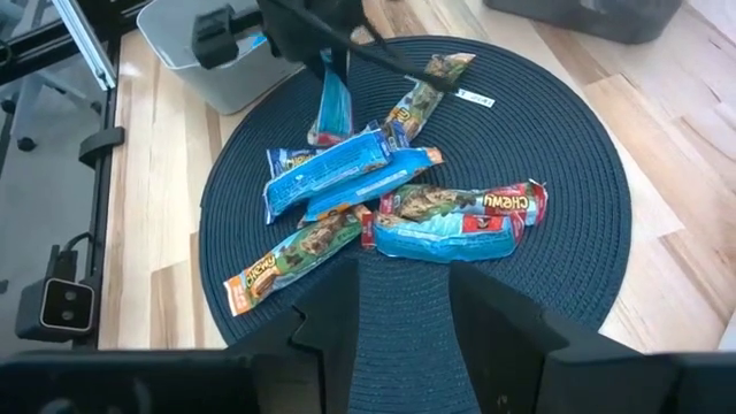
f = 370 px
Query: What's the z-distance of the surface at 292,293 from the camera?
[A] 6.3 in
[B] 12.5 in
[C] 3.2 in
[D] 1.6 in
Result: [B]
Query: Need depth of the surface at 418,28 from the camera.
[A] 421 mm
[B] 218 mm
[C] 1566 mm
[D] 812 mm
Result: [A]
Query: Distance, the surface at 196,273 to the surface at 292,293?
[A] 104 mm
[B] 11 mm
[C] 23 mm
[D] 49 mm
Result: [A]
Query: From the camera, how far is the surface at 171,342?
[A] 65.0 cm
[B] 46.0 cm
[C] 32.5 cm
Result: [C]
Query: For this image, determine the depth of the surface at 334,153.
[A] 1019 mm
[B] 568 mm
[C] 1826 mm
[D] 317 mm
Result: [D]
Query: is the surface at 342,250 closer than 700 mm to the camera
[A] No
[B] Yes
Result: [B]
